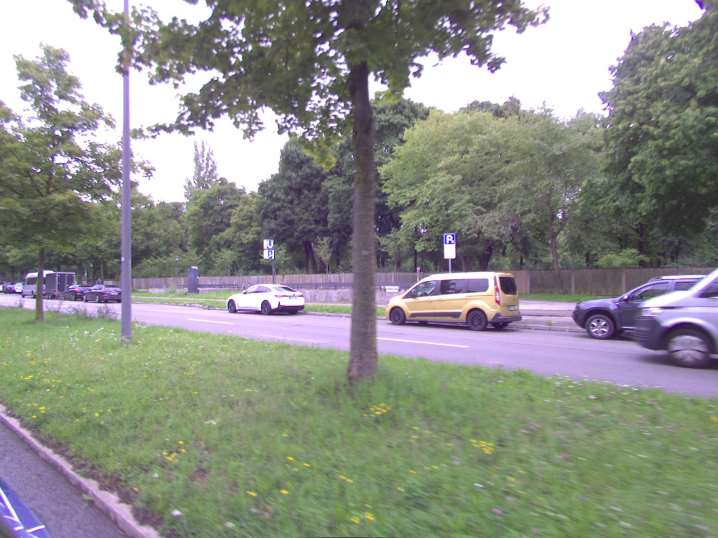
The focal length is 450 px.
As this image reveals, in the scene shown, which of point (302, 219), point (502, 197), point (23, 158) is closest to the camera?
point (23, 158)

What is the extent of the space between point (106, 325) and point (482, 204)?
2660 centimetres

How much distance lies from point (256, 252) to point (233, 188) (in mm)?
13660

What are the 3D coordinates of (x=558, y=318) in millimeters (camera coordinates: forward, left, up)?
(16855, -7462, -1801)

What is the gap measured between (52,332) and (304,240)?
42434mm

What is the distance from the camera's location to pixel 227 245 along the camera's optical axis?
6434 centimetres

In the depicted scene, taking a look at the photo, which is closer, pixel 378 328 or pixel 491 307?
pixel 491 307

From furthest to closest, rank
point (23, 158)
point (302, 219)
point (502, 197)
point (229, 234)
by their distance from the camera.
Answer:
point (229, 234) > point (302, 219) > point (502, 197) > point (23, 158)

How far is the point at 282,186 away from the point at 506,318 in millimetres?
42212

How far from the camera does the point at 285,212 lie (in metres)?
51.4

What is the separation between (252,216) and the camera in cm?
5939

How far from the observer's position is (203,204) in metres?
66.8

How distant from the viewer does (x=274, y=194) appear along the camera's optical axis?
171 feet

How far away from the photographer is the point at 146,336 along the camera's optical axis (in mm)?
9154

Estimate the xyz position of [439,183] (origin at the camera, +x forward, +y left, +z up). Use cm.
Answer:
(2875, -517, 533)

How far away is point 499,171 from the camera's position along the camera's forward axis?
102 ft

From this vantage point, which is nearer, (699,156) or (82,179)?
(82,179)

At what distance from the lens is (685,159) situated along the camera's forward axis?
1356 centimetres

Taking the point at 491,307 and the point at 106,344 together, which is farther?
the point at 491,307

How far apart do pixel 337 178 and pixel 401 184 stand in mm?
18352

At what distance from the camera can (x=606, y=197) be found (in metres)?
19.5

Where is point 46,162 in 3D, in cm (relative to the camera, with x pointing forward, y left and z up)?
(1185, 833, 277)

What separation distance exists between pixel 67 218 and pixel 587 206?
20056 millimetres
